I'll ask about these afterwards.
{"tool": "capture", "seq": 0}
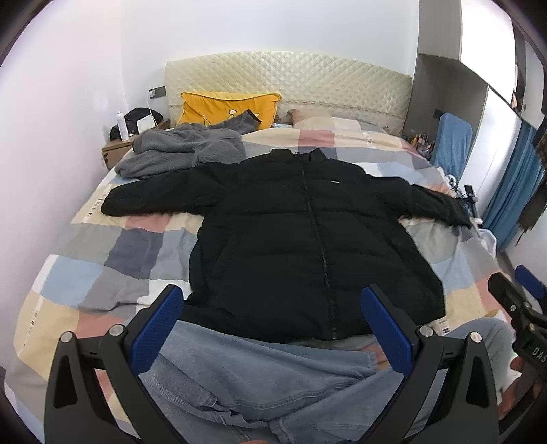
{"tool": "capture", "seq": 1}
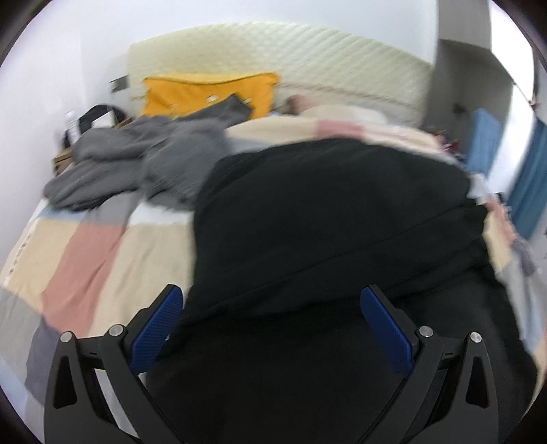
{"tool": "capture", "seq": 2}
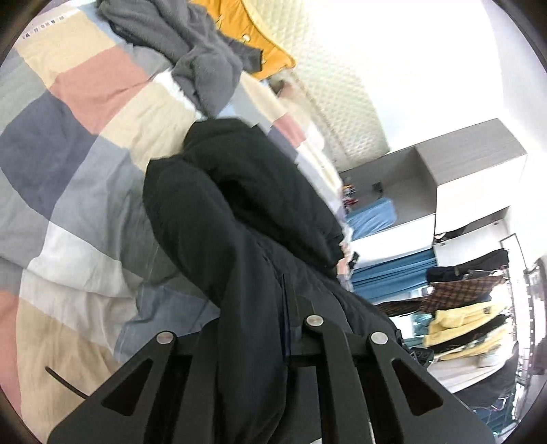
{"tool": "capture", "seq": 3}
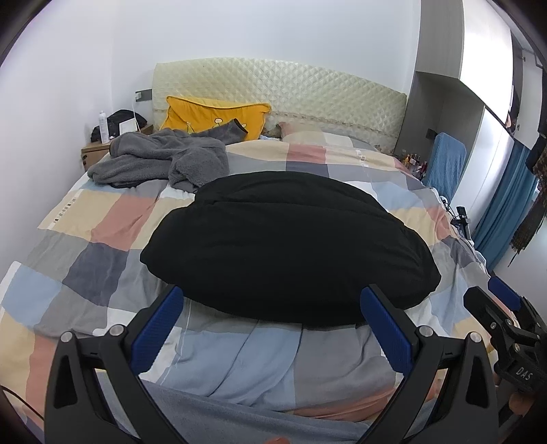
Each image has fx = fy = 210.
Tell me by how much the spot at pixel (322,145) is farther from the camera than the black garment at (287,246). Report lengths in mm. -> Close to 701 millimetres.
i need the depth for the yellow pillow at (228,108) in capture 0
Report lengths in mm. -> Around 1129 millimetres.
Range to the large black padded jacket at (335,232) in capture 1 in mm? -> Roughly 164 millimetres from the viewpoint.
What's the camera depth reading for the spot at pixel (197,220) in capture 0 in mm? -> Looks like 568 millimetres.
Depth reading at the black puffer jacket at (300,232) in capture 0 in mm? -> Roughly 462 millimetres.
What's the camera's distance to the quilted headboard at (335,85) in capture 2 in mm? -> Approximately 1043 millimetres.
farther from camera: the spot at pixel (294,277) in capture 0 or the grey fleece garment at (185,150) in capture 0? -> Looks like the grey fleece garment at (185,150) in capture 0.
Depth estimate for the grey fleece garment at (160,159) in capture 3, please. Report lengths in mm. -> The camera is 687 millimetres from the grey fleece garment at (160,159) in capture 3.
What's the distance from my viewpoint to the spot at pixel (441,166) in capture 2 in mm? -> It's roughly 1109 millimetres from the lens.
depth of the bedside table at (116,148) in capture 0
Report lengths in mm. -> The depth is 1097 millimetres.
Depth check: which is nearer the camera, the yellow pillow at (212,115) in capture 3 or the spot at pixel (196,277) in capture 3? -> The spot at pixel (196,277) in capture 3 is nearer the lens.
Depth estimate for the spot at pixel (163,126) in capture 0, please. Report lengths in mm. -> It's 1311 millimetres away.
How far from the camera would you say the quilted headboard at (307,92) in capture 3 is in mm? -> I'd estimate 1110 millimetres.
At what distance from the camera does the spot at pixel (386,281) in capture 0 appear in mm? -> 356 millimetres from the camera.
